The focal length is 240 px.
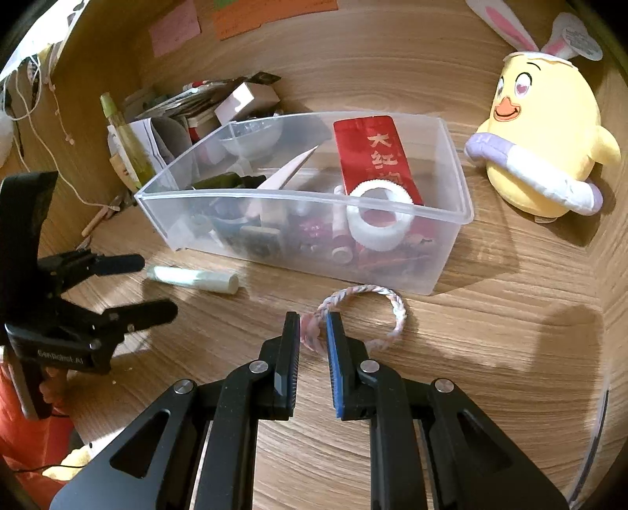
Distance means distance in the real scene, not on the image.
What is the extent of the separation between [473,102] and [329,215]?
0.946ft

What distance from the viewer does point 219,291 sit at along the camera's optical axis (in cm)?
18.3

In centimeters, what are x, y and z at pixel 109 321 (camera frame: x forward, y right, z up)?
(10.0, -11.4, -3.5)

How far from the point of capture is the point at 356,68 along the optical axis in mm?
248

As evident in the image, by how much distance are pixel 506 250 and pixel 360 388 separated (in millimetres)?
183

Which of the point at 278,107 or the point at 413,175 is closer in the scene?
the point at 413,175

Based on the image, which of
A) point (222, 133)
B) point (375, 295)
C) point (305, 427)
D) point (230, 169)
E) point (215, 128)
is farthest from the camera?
point (215, 128)

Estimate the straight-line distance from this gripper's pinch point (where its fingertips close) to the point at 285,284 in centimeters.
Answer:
5.8

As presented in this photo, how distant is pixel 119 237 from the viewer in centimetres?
29.3

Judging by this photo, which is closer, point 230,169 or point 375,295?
point 375,295

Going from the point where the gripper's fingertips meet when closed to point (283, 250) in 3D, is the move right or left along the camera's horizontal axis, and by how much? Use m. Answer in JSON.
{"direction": "left", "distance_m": 0.019}

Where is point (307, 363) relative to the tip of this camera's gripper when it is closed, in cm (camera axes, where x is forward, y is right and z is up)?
(0.9, -0.2, -2.6)

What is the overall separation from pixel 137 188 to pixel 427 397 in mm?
492

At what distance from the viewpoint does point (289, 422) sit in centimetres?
11.5

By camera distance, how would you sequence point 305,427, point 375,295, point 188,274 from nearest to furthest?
point 305,427 < point 375,295 < point 188,274

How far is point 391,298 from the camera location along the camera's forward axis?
5.99 inches

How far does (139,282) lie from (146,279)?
0.010 m

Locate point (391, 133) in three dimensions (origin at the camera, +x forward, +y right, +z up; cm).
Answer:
(17.6, 6.9, 10.6)

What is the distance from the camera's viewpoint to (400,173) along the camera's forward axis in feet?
0.563

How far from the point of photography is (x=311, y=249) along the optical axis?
6.17 inches

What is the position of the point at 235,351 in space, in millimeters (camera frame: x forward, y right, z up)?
(150, -50, -62)

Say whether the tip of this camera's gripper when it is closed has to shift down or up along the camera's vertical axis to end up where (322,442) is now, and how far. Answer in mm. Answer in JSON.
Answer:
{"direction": "down", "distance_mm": 62}

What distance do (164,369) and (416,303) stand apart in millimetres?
189

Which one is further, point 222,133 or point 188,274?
point 222,133

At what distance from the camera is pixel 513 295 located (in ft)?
0.434

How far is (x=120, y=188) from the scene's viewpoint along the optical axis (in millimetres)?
401

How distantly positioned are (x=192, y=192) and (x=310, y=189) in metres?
0.138
